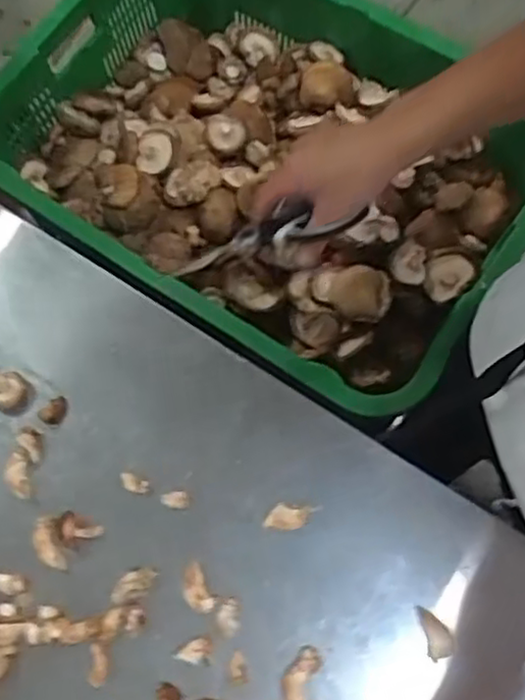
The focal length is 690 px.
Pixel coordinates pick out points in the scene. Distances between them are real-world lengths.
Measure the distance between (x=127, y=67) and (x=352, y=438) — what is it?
665mm

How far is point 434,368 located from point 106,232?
423mm

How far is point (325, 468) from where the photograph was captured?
0.65 m

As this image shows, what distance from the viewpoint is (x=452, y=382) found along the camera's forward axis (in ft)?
2.42

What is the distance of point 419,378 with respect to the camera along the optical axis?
746 mm

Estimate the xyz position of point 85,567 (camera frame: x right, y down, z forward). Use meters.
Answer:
(-0.161, 0.197, 0.620)

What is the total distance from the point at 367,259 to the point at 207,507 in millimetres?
356

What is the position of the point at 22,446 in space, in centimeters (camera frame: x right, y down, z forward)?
(-22.6, 9.2, 64.5)

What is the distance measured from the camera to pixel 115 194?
0.82 meters

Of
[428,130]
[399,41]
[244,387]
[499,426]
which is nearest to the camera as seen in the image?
[428,130]

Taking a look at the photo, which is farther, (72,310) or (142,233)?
(142,233)

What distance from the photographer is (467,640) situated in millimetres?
654

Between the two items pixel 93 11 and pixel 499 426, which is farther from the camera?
pixel 93 11

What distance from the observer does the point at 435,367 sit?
29.14 inches

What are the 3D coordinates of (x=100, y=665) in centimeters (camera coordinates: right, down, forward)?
(-13.9, 27.2, 58.6)

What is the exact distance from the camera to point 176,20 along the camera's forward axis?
3.327 ft

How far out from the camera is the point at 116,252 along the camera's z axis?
0.82 metres

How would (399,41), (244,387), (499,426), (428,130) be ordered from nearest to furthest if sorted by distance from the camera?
(428,130) → (499,426) → (244,387) → (399,41)

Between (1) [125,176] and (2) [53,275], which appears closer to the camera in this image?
(2) [53,275]

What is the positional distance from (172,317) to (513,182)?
0.51 metres

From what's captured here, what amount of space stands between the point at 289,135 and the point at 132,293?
0.36 metres

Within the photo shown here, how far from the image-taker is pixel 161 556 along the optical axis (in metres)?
0.63

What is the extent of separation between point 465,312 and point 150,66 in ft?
1.96
